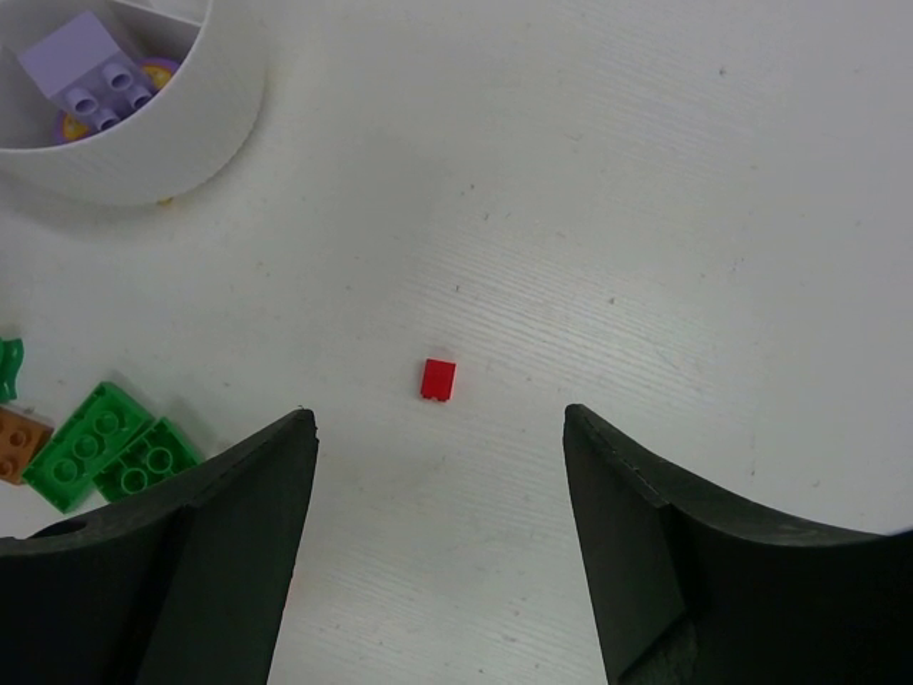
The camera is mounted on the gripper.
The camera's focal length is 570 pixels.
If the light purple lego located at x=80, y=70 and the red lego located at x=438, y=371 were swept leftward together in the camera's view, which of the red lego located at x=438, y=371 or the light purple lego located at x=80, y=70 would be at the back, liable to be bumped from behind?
the red lego
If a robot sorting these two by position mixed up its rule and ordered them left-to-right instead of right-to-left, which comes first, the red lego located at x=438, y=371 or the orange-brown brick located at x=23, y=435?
the orange-brown brick
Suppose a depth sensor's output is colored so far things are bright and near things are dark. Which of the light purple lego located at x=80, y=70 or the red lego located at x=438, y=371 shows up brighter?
the red lego
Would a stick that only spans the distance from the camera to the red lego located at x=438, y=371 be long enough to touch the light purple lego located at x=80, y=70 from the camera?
yes
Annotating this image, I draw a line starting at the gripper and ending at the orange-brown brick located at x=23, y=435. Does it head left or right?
left
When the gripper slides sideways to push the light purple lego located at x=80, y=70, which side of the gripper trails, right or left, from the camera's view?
right
